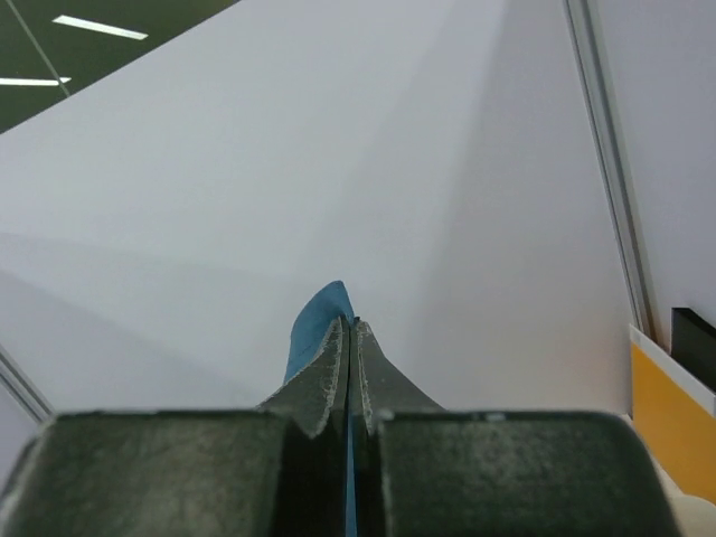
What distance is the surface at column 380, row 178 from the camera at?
Estimated at 702 millimeters.
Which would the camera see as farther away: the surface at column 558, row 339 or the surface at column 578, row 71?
The surface at column 558, row 339, I'd say.
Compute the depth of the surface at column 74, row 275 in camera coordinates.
Its depth is about 812 millimeters.
